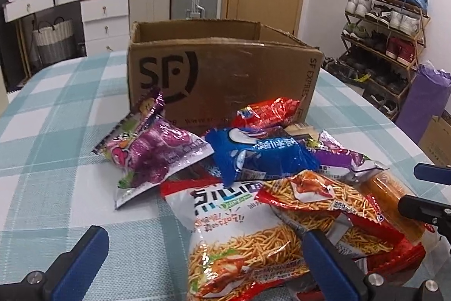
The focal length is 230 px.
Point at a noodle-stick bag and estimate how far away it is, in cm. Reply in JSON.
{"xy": [242, 251], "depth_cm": 13.4}
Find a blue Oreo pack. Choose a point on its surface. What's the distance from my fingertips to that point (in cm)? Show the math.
Where the fingertips would meet: at (204, 221), depth ≈ 13.1 cm
Blue Oreo pack: at (244, 153), depth ≈ 18.7 cm
Ahead = object depth - fingertip depth = 18.7 - 13.1 = 5.6 cm
Right of the fingertips ≈ 3.2 cm
Down from the fingertips ≈ -4.0 cm
Total distance = √(ahead² + right² + down²) = √(5.6² + 3.2² + (-4.0)²) = 7.6 cm
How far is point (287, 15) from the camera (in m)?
2.764
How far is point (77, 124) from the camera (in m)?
0.338
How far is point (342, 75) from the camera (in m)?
1.292
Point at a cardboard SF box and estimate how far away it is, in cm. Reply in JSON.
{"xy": [210, 68], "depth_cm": 25.6}
